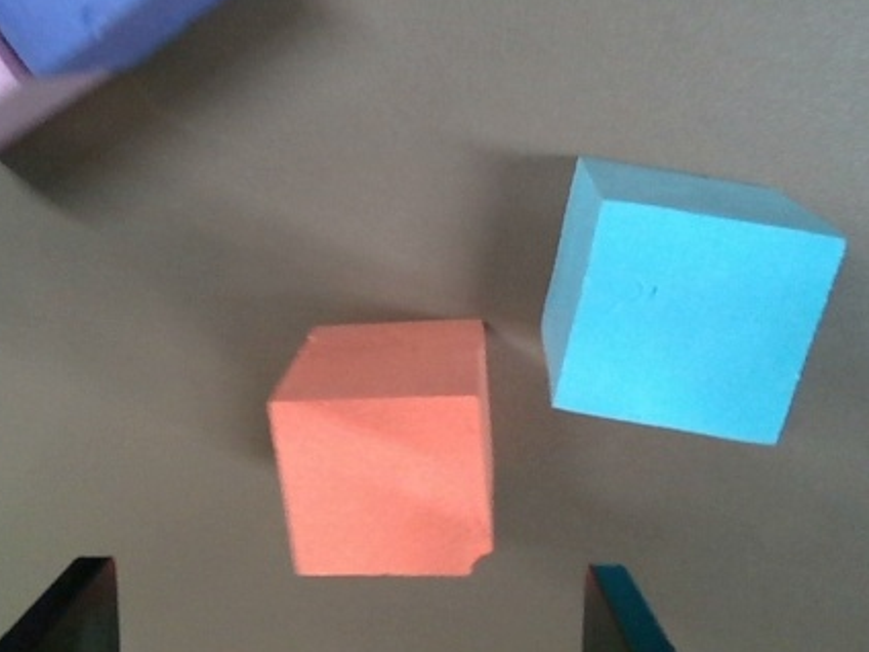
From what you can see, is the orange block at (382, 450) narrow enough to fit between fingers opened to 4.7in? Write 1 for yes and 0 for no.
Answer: 1
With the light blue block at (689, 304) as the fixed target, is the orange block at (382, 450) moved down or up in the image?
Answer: up
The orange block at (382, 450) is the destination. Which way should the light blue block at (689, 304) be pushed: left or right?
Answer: left
